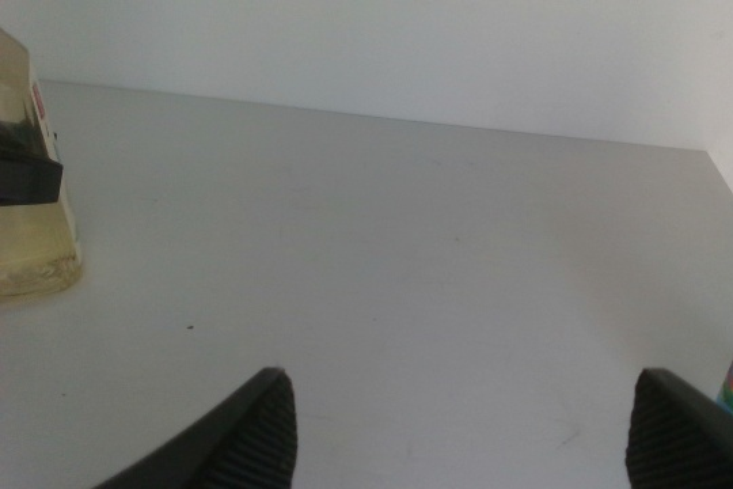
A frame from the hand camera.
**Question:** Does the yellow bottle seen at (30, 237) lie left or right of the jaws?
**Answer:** left

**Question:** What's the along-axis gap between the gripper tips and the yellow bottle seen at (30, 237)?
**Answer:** 9.0in

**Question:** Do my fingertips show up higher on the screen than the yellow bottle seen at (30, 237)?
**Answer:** no

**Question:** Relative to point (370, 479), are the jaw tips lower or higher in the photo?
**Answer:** higher

